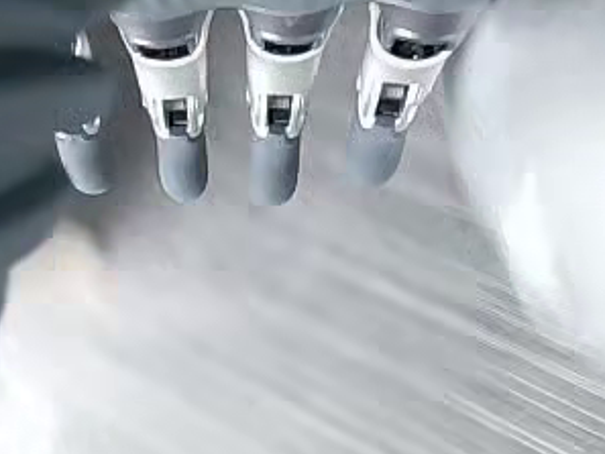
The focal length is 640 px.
please estimate depth for point x=443, y=62
Answer in a sentence. The camera sees point x=443, y=62 at a depth of 0.146 metres.
Camera distance of point x=593, y=430? Answer in a sentence. The distance from the camera to point x=593, y=430 is 0.652 metres.
Is point x=534, y=108 or is point x=335, y=235 the farther one from the camera? Answer in a sentence. Of the two, point x=534, y=108 and point x=335, y=235, the farther is point x=335, y=235.
Determine whether point x=3, y=359 or point x=386, y=253 is closer to the camera. Answer in a sentence. Weighing point x=3, y=359 against point x=386, y=253 for camera distance, the nearer is point x=386, y=253.
Estimate depth: point x=463, y=5. Answer in a sentence. The range from the camera to point x=463, y=5 is 0.118 metres.
Distance of point x=463, y=5 relative to point x=593, y=430? Answer in a sentence. In the real scene, point x=593, y=430 and point x=463, y=5 are separated by 0.636 metres, point to point.
